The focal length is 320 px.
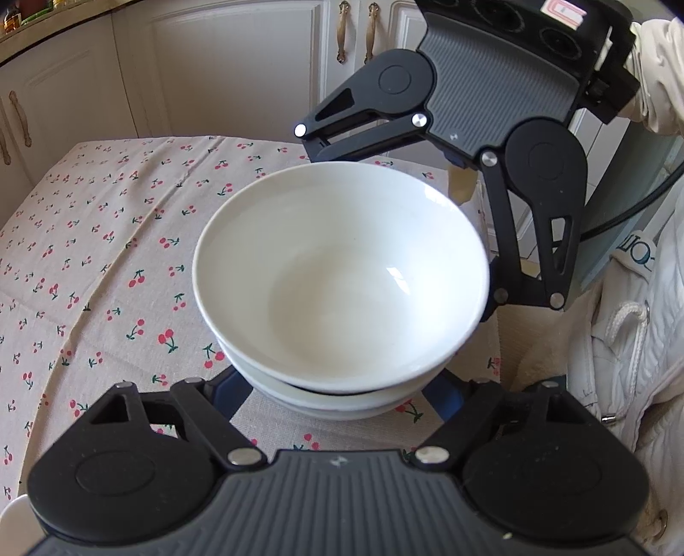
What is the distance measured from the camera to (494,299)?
134 millimetres

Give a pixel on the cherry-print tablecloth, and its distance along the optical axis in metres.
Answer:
(107,257), 0.221 metres

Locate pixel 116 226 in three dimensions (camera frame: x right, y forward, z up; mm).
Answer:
(-207, 239, 57)

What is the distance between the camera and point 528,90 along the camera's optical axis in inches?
4.11

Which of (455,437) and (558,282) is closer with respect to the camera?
(455,437)

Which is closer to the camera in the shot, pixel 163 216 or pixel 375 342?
pixel 375 342

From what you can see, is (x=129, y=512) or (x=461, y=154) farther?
(x=461, y=154)

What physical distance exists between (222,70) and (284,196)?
674 millimetres

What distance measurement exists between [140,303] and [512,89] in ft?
0.851

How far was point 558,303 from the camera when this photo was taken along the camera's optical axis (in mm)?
119

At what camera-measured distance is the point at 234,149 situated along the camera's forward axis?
311 millimetres

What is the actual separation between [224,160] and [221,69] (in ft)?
1.587

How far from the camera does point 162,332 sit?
0.611 ft

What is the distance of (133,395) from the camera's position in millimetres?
79

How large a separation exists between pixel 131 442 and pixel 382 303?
11.6 cm

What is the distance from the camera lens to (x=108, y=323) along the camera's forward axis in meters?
0.186

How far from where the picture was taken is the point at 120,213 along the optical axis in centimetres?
24.7

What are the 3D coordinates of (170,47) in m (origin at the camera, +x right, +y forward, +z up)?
(-0.402, 0.518, 0.573)
